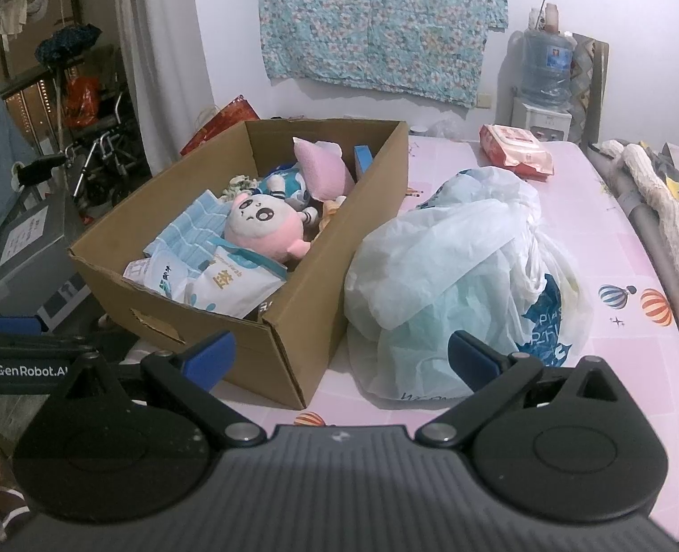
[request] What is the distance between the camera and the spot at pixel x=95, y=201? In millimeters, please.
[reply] 1765 mm
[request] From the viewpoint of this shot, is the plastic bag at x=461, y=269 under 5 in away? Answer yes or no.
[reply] No
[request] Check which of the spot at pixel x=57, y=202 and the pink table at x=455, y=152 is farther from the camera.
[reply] The spot at pixel x=57, y=202
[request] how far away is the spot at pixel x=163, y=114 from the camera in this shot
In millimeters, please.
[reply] 1345 mm
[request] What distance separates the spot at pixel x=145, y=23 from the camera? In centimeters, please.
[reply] 101.6 cm
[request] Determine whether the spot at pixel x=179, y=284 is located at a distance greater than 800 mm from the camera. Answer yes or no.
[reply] No
